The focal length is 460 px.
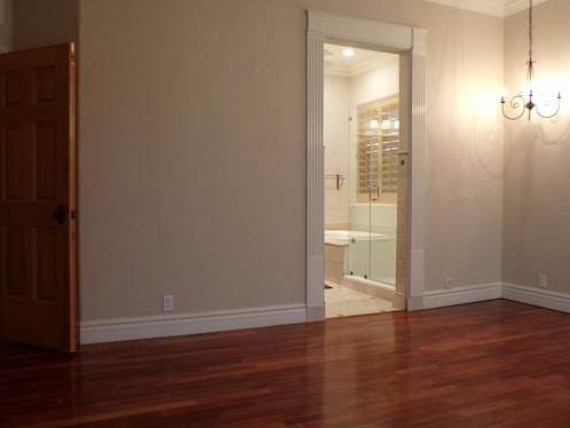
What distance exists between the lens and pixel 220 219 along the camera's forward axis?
12.3 ft

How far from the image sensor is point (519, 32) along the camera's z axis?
490 cm

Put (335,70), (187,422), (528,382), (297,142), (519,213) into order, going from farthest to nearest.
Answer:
(335,70) → (519,213) → (297,142) → (528,382) → (187,422)

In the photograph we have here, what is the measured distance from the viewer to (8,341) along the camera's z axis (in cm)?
344

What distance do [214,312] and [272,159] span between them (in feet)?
4.52

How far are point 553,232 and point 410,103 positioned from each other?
1.92 meters

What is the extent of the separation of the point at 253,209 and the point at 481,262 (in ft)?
8.88

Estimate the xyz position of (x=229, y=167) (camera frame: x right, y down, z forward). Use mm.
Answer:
(-460, -383, 3772)

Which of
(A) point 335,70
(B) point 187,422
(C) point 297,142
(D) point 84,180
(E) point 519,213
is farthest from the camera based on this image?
(A) point 335,70

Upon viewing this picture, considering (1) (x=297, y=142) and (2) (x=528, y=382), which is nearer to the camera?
(2) (x=528, y=382)

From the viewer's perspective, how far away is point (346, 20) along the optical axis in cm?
418

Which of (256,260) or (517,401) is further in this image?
(256,260)

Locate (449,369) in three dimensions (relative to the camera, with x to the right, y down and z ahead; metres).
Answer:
(1.07, 1.01, 3.00)

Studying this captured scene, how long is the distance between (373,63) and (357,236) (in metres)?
2.64

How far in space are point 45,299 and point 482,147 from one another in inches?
174

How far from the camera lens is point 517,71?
16.0ft

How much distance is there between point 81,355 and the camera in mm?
3149

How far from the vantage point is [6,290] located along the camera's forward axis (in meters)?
3.46

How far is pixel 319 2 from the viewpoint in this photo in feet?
13.4

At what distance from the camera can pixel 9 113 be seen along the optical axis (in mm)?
3363

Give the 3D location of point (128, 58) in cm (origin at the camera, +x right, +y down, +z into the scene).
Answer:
(-119, -118, 345)

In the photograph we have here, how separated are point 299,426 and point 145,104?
2.54m

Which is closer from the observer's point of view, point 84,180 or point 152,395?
point 152,395
